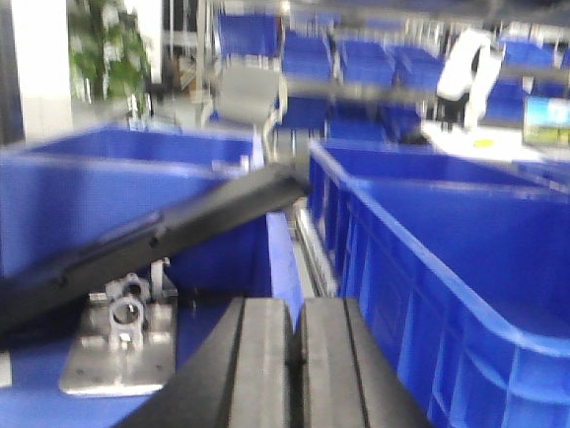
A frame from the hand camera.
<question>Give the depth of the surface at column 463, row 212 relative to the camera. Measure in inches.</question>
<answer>Somewhere near 26.6 in.</answer>
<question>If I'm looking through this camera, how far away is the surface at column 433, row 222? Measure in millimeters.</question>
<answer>About 676 mm.</answer>
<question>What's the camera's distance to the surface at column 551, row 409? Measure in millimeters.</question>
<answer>Approximately 275 mm.</answer>
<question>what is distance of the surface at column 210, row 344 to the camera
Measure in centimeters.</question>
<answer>Maybe 9.8 cm.</answer>
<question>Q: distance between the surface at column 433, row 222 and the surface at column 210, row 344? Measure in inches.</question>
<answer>It comes to 24.3 in.</answer>
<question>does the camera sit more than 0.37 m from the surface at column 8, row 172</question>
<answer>Yes</answer>
